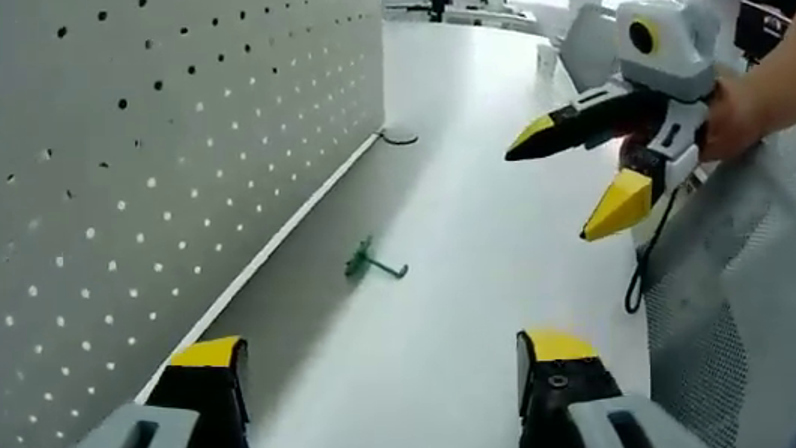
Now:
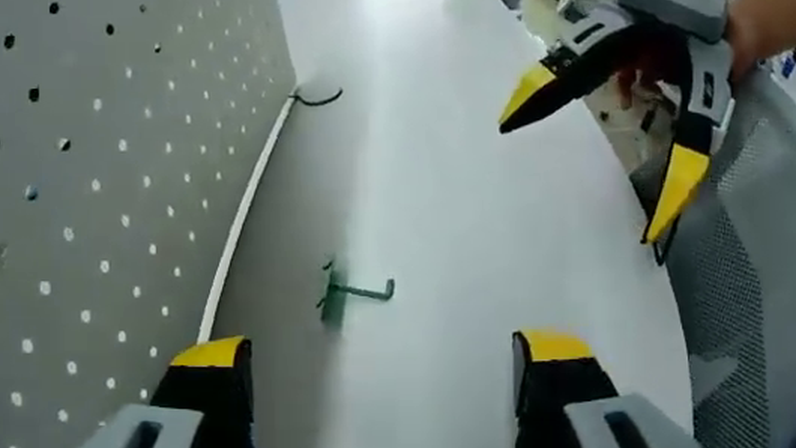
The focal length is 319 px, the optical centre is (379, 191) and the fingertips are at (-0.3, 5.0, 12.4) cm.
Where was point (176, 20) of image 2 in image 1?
[295, 47]
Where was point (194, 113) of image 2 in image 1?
[289, 124]
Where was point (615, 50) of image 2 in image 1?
[614, 114]
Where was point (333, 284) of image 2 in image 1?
[363, 254]
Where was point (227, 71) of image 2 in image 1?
[329, 97]
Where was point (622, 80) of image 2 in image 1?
[626, 143]
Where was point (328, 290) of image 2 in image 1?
[358, 256]
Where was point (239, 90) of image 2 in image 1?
[328, 120]
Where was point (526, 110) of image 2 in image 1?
[527, 147]
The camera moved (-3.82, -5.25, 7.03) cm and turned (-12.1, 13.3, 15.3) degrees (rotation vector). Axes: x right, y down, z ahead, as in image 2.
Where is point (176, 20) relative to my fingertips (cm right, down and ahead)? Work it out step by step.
Match in image 1: (295, 47)
Lens distortion: too large to triangulate
Depth ~ 14.0 cm
Right of the camera ~ -12.0 cm
Down from the camera ~ -10.1 cm
Offset = (right, down, depth) - fingertips = (-12.0, -10.1, 14.0) - (-0.3, 5.0, 12.4) = (-11.7, -15.1, 1.6) cm
Between the fingers? no
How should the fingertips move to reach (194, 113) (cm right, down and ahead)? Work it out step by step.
Match in image 1: (289, 124)
Lens distortion: too large to triangulate
Depth ~ 17.5 cm
Right of the camera ~ -11.9 cm
Down from the camera ~ -5.0 cm
Offset = (right, down, depth) - fingertips = (-11.9, -5.0, 17.5) - (-0.3, 5.0, 12.4) = (-11.6, -10.0, 5.1) cm
Between the fingers? no
